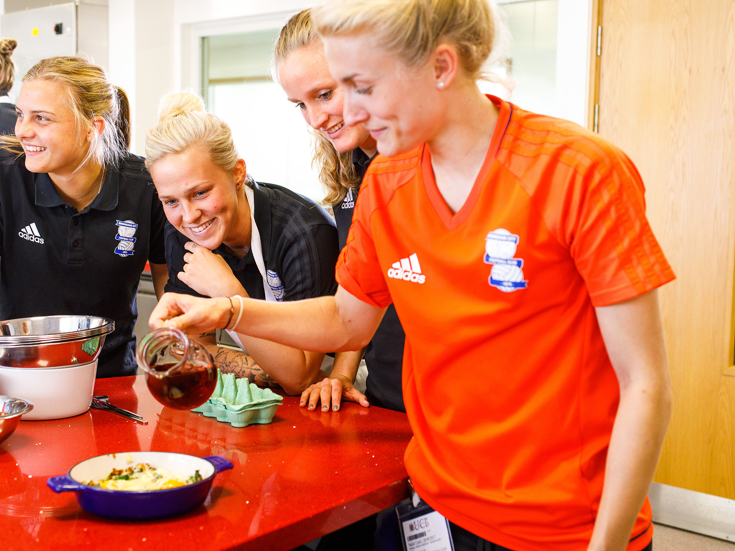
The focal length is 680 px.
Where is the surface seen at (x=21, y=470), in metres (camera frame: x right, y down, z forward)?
(-0.56, 0.32, 1.12)

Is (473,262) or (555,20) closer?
(473,262)

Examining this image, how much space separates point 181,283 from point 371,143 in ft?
2.07

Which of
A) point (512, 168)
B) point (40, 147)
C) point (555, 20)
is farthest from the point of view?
point (555, 20)

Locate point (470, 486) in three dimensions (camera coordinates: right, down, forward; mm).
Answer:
(152, 313, 1010)

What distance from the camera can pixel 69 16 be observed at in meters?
4.36

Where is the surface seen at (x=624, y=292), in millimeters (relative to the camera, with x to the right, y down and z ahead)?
(306, 20, 809)

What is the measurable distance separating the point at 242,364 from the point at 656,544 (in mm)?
1993

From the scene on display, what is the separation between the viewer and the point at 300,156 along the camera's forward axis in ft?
16.0

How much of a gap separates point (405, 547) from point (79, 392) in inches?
28.7

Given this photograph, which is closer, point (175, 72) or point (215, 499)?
point (215, 499)

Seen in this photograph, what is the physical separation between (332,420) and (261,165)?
3796mm

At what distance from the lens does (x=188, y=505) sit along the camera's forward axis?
0.96m

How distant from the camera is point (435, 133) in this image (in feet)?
3.14

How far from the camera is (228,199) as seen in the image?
1660 mm

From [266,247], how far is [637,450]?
1.06 m

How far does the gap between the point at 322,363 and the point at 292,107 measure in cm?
322

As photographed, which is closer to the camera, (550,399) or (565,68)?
(550,399)

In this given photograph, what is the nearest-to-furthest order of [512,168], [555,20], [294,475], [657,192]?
[512,168]
[294,475]
[657,192]
[555,20]

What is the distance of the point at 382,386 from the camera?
1.62 m

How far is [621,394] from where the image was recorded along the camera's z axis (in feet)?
2.83

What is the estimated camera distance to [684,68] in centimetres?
274

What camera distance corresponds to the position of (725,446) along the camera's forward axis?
9.04ft
